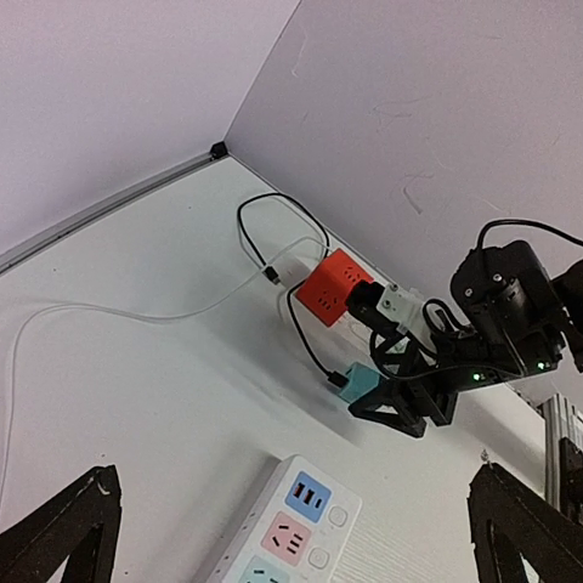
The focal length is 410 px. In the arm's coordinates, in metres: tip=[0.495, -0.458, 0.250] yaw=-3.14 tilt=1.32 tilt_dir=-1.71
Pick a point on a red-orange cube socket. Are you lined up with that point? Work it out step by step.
Red-orange cube socket: pixel (324, 292)
Where the gripper would land if lowered straight down: (137, 574)
Gap right in the image ~ 0.133 m
Gap up in the image ~ 0.314 m
Image right, in the arm's axes = (cos(yaw), sin(yaw)) = (cos(-3.14), sin(-3.14)) = (-1.000, -0.002)
Image up, in the arm's axes = (-sin(yaw), cos(yaw)) = (0.002, -1.000)
Move = gap right * image right + gap up * image up = 0.133 * (-1.000, -0.002) + 0.314 * (0.002, -1.000) = (-0.132, -0.314) m
Goal = tip + move = (0.495, -0.458) + (-0.132, -0.314) = (0.363, -0.772) m
Length of the move = sqrt((-0.132)**2 + (-0.314)**2) = 0.341 m
Lined up (within 0.02 m)? 0.341 >= 0.02, so no
